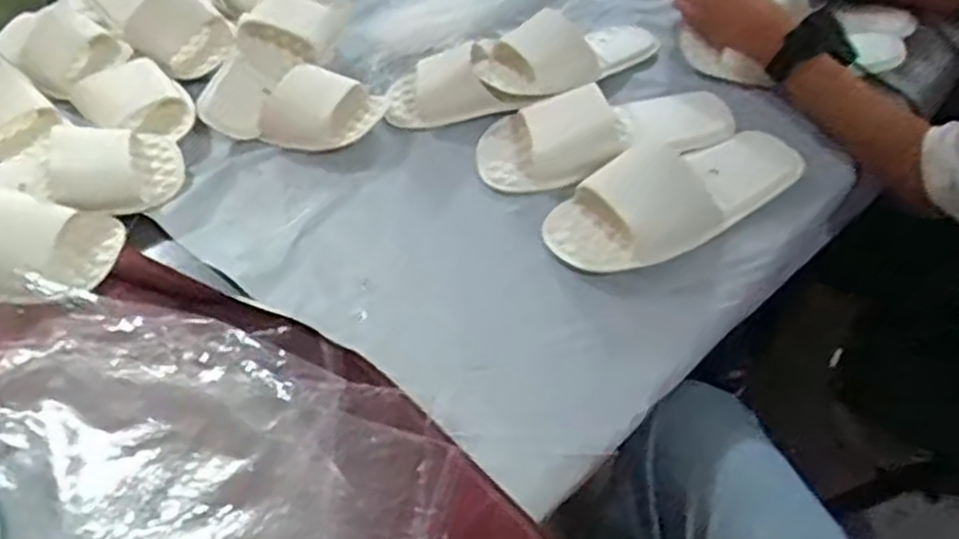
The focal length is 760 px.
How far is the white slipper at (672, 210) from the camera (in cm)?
74.4
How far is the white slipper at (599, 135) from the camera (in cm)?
80.7
